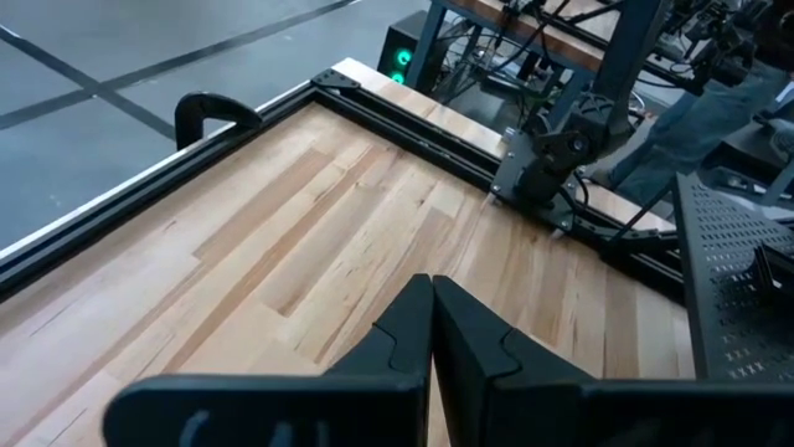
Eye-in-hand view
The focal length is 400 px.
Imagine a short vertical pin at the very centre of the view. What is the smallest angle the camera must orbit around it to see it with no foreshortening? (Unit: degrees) 44 deg
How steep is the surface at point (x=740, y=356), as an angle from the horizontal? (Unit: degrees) 1 deg
